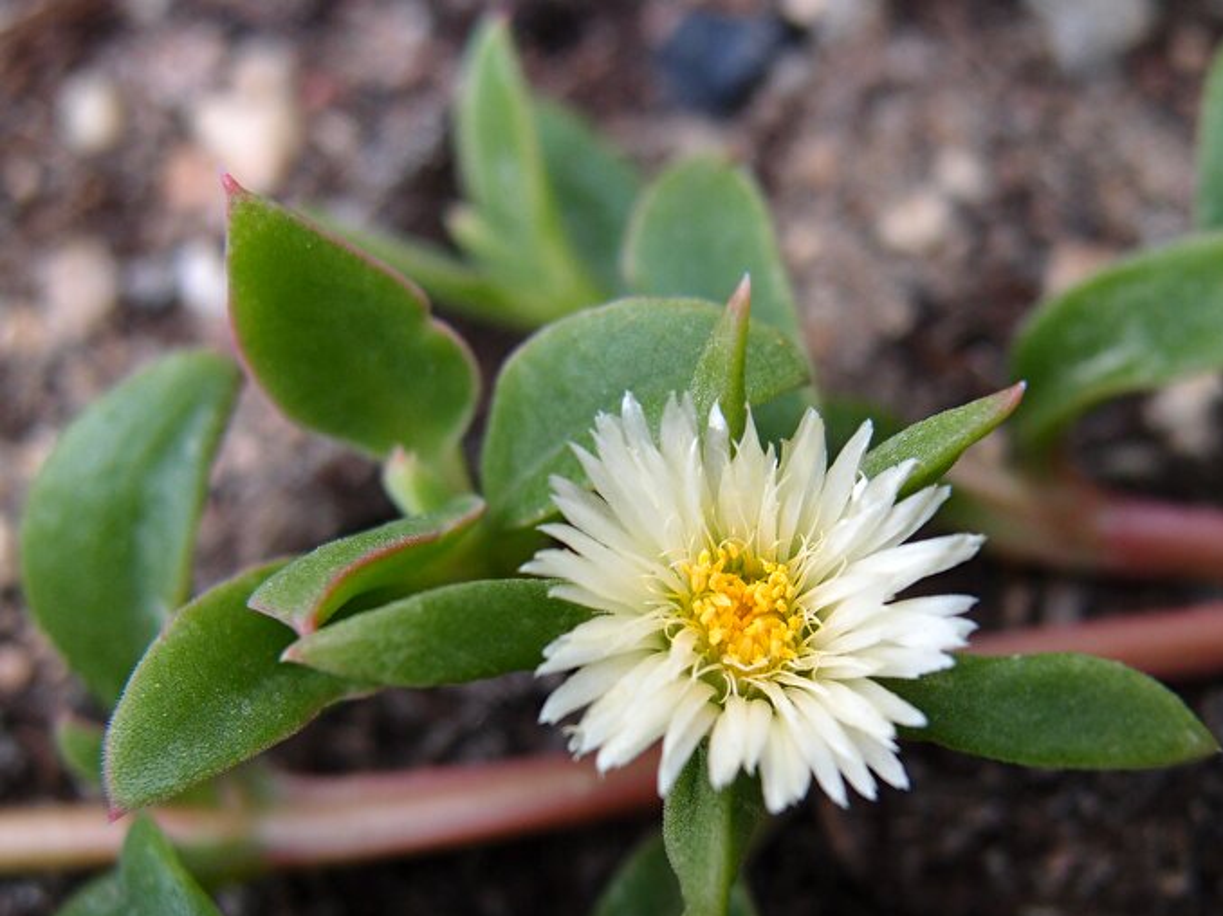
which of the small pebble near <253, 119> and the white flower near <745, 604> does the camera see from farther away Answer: The small pebble.
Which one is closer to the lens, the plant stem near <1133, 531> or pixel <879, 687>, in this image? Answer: Pixel <879, 687>.
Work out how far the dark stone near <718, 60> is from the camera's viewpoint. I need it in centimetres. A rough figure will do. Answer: 10 centimetres.
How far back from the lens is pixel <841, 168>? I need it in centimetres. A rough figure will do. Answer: 10 centimetres.
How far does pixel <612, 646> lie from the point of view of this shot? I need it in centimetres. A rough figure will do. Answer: 7 centimetres.
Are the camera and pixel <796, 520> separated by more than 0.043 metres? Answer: Yes.
